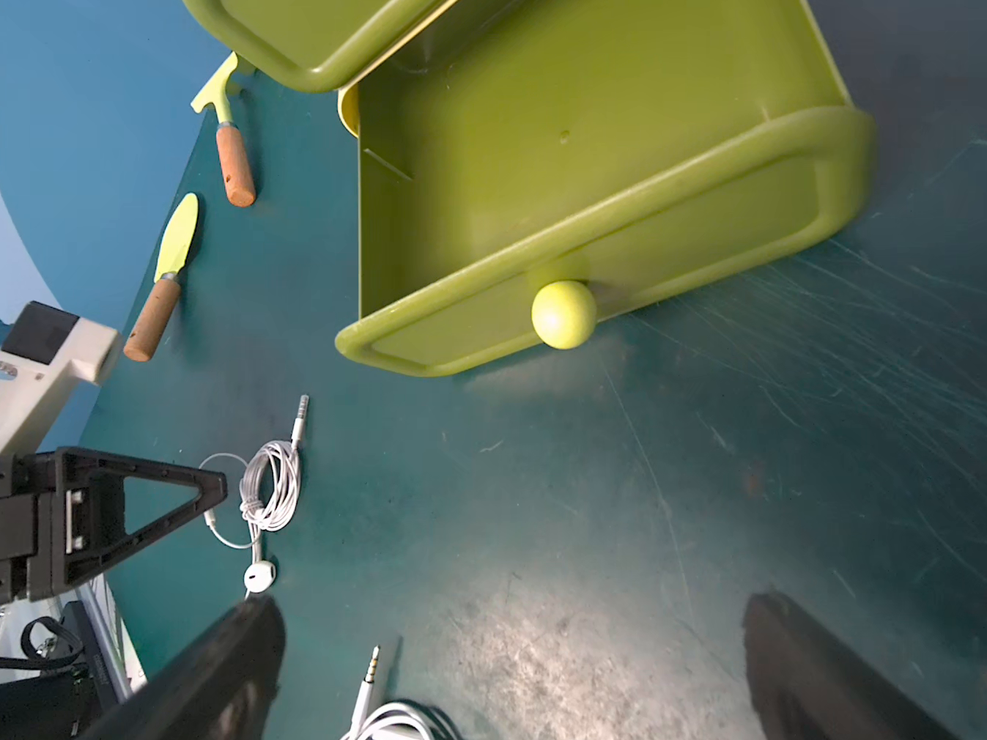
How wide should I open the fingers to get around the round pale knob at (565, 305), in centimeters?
2.3cm
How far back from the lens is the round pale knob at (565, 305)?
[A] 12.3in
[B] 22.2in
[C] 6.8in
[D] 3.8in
[C]
